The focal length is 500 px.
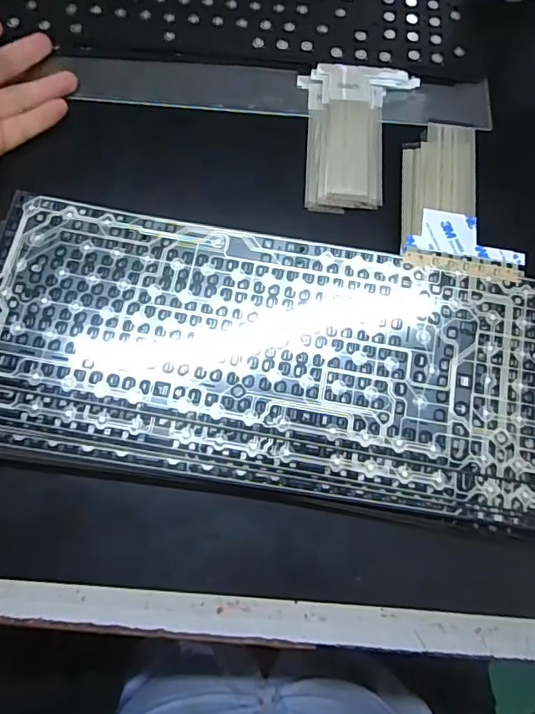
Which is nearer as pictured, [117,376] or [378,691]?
[117,376]

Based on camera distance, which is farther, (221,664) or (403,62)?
(221,664)

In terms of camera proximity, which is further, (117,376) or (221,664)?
(221,664)

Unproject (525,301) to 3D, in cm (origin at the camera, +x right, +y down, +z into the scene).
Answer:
(15.6, -3.5, 29.7)

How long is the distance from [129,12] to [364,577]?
436 mm

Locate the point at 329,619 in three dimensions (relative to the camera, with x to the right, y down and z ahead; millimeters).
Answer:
(35, 145, 300)

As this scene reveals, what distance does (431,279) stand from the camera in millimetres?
300

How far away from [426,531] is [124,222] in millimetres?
261

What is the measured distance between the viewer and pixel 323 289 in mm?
302

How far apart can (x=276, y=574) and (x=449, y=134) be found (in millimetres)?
306

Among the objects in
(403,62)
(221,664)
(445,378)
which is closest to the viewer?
(445,378)

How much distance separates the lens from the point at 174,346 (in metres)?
0.299

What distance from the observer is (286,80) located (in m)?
0.372

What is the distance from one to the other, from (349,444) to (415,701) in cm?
32.7

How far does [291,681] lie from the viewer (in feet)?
1.370

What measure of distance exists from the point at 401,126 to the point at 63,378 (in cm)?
29.6

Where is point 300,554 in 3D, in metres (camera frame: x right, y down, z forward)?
(0.020, 0.112, 0.304)

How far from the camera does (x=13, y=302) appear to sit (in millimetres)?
302

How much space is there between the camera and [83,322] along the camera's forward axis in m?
0.301

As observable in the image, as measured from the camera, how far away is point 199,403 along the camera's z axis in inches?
11.51

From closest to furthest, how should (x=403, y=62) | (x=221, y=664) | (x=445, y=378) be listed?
(x=445, y=378), (x=403, y=62), (x=221, y=664)

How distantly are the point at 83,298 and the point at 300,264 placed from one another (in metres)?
0.132

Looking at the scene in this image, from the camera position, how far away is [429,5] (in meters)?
0.385
